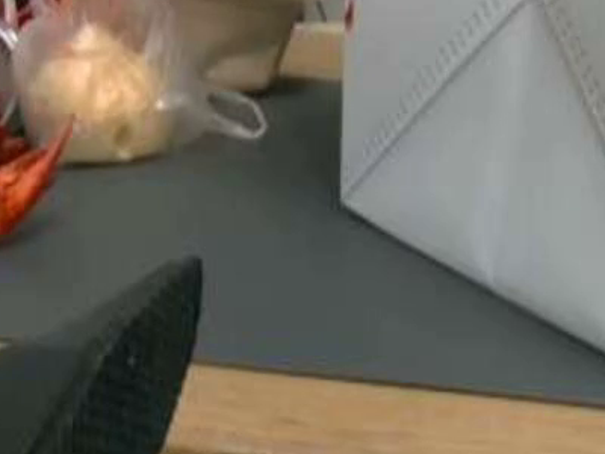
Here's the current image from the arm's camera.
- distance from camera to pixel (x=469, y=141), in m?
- ~0.270 meters
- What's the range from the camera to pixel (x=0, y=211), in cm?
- ~31.6 centimeters
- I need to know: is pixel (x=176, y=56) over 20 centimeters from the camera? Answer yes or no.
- yes
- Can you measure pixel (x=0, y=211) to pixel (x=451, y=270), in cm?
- ~17.9 centimeters
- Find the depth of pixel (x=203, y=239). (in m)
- ~0.314 meters
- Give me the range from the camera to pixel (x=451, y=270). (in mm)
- ~282 millimeters
